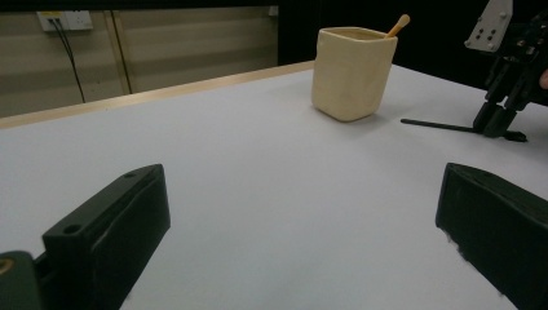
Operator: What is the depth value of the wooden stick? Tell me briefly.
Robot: Estimated at 34.9 cm.
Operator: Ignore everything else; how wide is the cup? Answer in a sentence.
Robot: I'd say 9.8 cm.
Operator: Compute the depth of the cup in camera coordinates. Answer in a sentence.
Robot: I'd say 34.3 cm.
